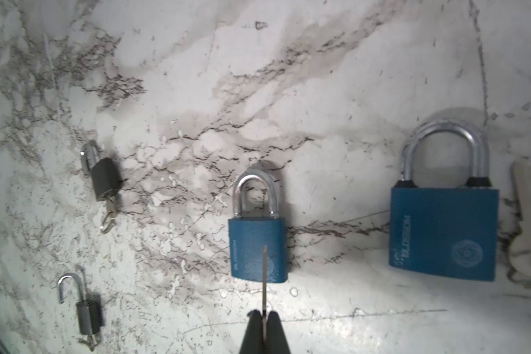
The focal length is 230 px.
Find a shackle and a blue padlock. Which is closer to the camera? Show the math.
Shackle: pixel (253, 174), depth ~ 14.0 cm
Blue padlock: pixel (443, 224), depth ~ 9.5 cm
Compare the depths: 9.5 < 14.0
Closer to the camera: blue padlock
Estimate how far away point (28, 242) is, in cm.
31.9
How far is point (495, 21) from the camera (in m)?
0.10
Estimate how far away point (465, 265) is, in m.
0.09
